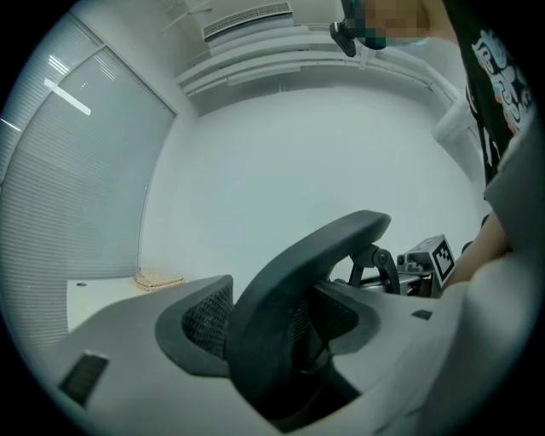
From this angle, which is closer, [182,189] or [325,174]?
[325,174]

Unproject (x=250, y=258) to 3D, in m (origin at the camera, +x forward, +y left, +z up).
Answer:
(0.809, 0.135, -0.274)

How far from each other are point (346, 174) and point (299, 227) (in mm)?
475

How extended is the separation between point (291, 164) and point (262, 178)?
0.23 m

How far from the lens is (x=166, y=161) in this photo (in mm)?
977

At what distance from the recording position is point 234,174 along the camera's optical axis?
963 millimetres

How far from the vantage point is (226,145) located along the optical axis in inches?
41.66

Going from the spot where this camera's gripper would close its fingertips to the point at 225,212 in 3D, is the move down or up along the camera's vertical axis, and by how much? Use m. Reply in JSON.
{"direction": "up", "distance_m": 0.083}

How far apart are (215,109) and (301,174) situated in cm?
146.5

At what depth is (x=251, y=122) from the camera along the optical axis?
1.05 m

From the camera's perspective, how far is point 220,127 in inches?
45.01

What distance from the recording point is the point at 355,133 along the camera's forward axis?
0.80 metres

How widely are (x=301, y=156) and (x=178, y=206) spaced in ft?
3.80

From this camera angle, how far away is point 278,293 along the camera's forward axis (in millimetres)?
77

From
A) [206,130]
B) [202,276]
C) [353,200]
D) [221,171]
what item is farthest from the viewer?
[206,130]

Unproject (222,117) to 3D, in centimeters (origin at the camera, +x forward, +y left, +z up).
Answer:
(117.9, 54.6, 111.6)

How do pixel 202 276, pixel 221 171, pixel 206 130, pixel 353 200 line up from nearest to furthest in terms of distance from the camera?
pixel 353 200 < pixel 202 276 < pixel 221 171 < pixel 206 130

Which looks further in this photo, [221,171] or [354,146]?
[221,171]

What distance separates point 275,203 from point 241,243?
352 mm

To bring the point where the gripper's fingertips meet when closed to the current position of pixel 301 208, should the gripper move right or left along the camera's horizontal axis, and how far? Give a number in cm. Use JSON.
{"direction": "right", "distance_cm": 18.3}

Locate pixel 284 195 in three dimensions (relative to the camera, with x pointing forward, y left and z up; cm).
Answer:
(83.6, -8.8, 13.9)

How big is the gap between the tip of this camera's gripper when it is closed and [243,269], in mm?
780

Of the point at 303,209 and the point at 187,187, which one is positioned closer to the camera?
the point at 303,209

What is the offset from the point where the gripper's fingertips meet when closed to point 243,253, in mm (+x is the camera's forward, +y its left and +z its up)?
(717, 196, -193)

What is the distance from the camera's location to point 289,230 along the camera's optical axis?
78.5cm

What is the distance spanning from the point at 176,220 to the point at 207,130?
1.02m

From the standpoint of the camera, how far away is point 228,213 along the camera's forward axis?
908 millimetres
